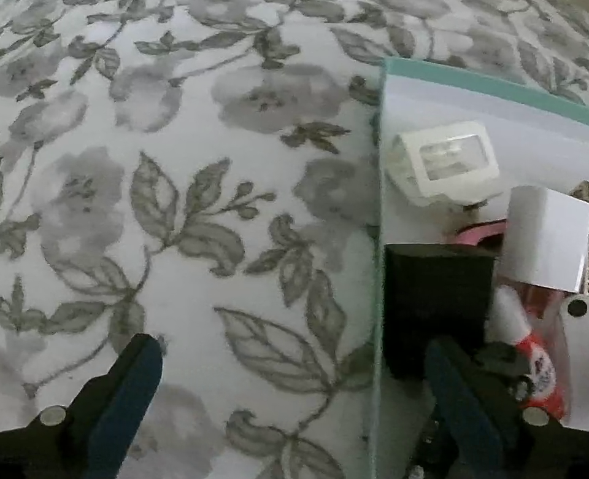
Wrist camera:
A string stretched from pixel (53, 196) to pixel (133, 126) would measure 6 cm.
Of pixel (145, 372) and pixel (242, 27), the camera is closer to pixel (145, 372).
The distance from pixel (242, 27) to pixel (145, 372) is 24 cm.
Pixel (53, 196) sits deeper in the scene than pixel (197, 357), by 3 cm.
